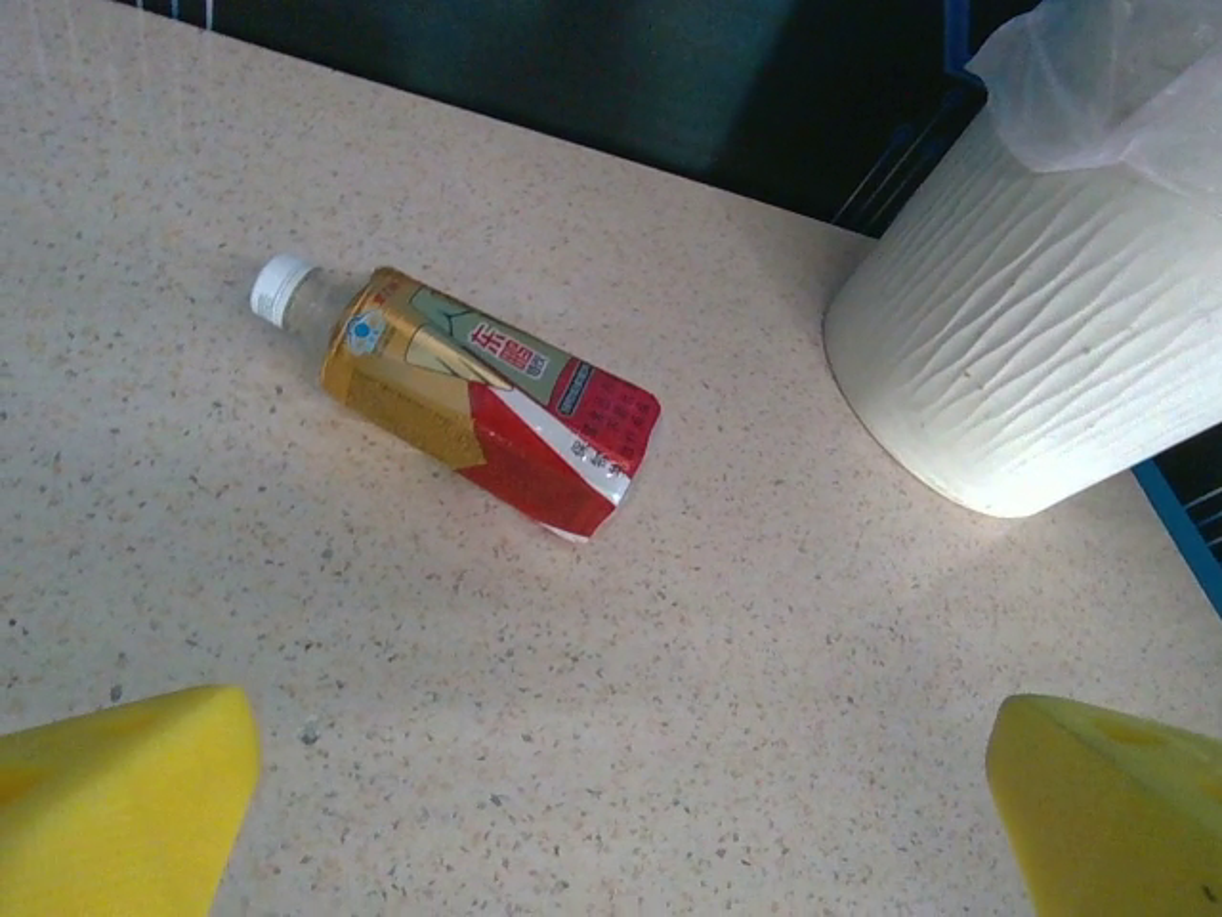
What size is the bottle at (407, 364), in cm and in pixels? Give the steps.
True size ≈ 17.9 cm
Endpoints: (254, 288), (633, 478)
Apparent size = √((633 - 254)² + (478 - 288)²) = 424 px
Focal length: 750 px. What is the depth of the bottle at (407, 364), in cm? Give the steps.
Distance = focal length · true size / apparent size = 750 · 17.9 / 424 = 31.7 cm
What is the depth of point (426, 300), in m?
0.312
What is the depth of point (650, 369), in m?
0.445
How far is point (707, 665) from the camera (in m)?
0.348
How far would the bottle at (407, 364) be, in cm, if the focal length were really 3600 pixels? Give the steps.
Distance = focal length · true size / apparent size = 3600 · 17.9 / 424 = 152.0 cm
